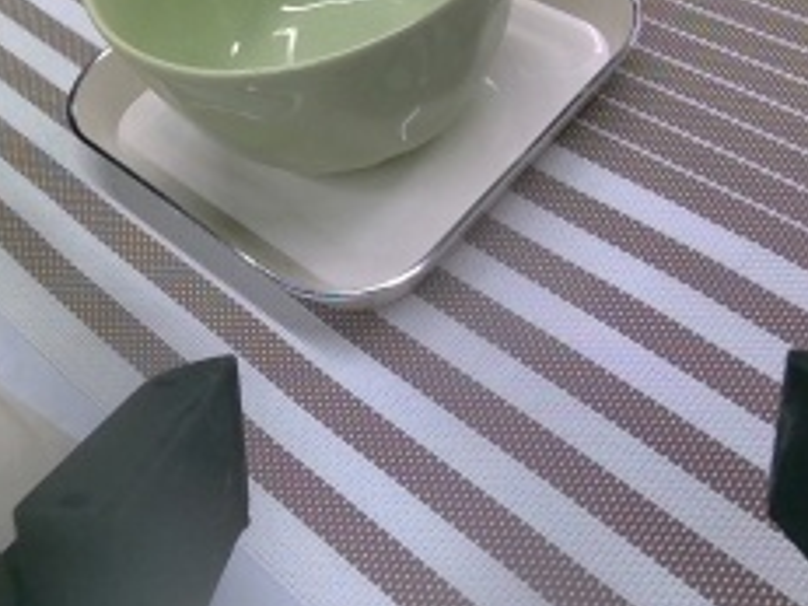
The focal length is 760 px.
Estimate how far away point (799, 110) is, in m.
0.232
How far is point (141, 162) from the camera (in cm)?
25.5
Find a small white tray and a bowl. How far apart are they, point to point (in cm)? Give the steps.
Small white tray: at (344, 236), depth ≈ 22.8 cm
Bowl: at (358, 5), depth ≈ 25.8 cm
Gap in the image plane ≈ 8.3 cm
Depth gap = 25.8 - 22.8 = 3.0 cm
Total distance = sqrt(gap in the image plane^2 + depth gap^2) = sqrt(8.3^2 + 3.0^2) = 8.8 cm
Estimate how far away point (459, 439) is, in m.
0.196
